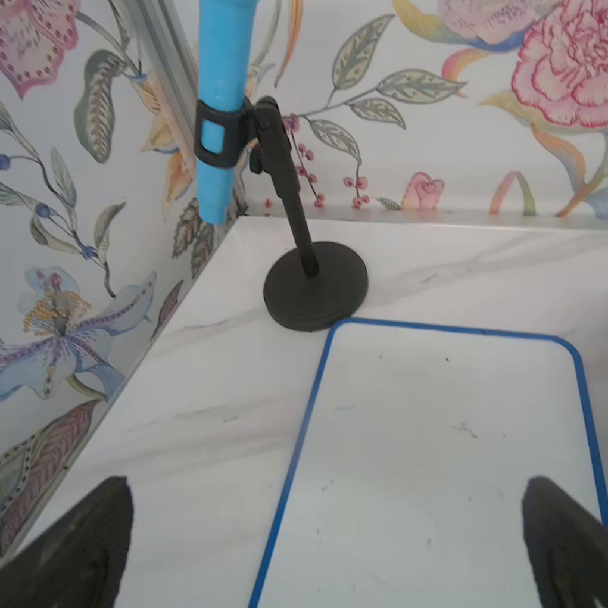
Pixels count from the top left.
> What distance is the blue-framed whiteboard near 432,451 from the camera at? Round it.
about 29cm
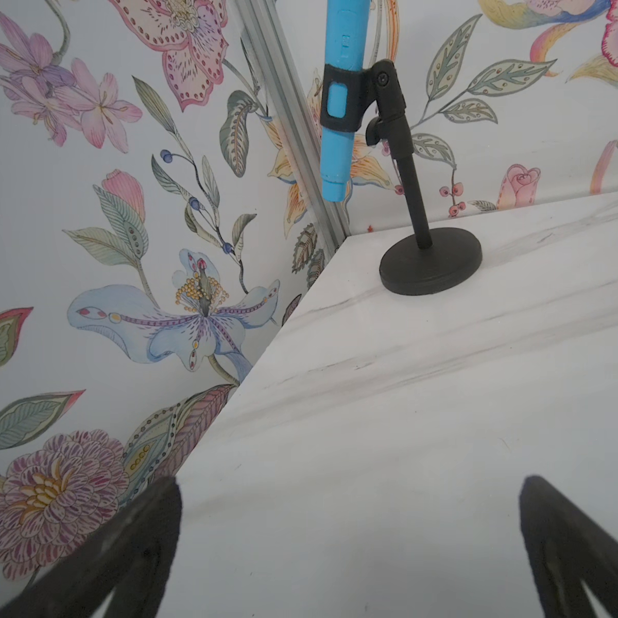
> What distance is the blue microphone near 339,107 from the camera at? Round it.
about 30cm
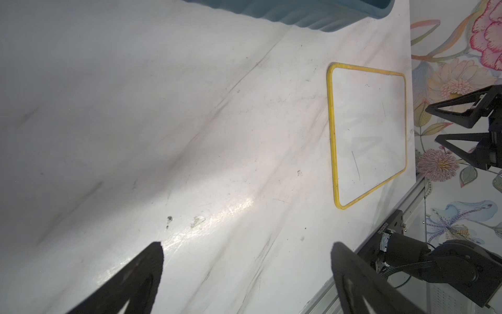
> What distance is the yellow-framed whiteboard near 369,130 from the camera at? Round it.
about 32cm
